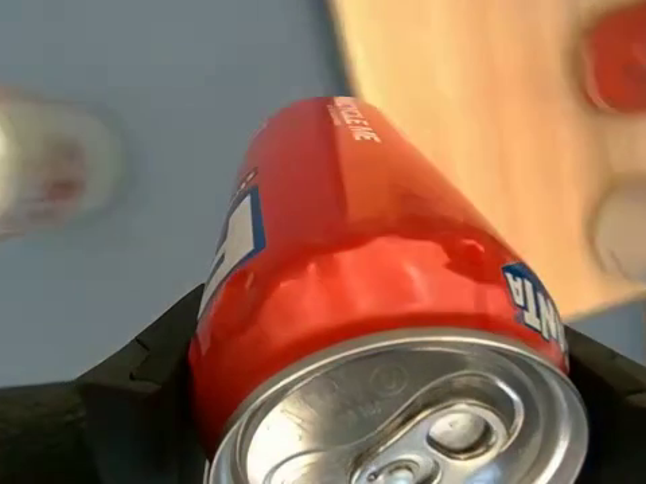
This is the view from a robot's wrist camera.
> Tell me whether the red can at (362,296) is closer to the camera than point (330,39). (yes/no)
yes
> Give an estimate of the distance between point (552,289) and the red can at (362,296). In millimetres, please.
Somewhere around 264mm.
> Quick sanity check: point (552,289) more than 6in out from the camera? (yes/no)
yes
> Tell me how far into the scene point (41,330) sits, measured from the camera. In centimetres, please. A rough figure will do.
Around 27cm.
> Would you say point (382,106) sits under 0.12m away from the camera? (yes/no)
no
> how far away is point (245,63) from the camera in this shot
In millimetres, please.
Looks like 264mm.
